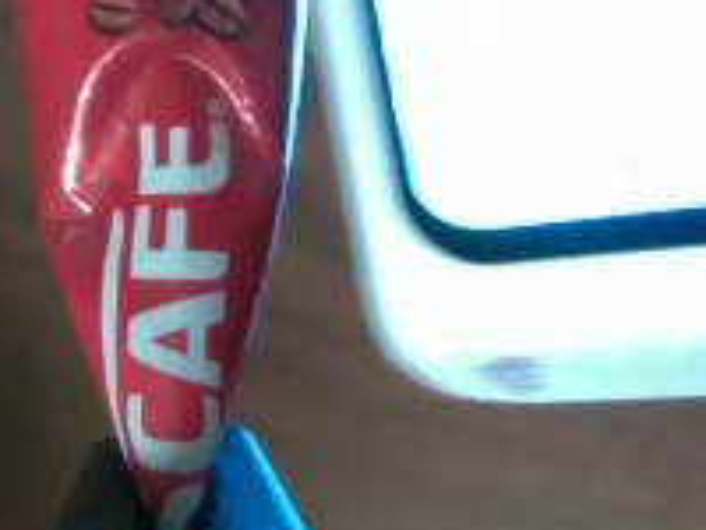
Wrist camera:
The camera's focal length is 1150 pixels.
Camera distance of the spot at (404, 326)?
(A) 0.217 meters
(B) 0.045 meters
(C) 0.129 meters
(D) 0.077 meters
(A)

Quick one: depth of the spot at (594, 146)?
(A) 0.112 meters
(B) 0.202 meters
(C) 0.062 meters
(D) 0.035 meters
(B)

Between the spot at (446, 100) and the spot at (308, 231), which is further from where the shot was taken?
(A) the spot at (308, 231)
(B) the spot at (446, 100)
(A)

